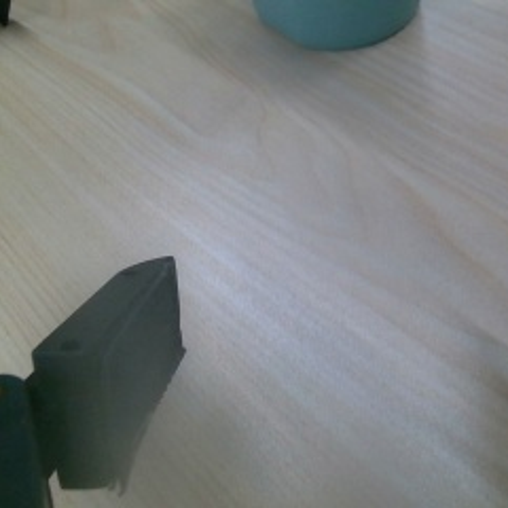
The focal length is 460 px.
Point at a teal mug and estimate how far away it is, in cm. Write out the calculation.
Position in the image: (322, 24)
Edges: (271, 25), (403, 25)
Apparent span = 403 - 271 = 132 px
True span ≈ 5.3 cm
Depth = focal length · true span / apparent span = 460 · 5.3 / 132 = 18.5 cm
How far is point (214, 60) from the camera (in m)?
0.187
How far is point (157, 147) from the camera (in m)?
0.164
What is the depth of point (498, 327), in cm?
12.2
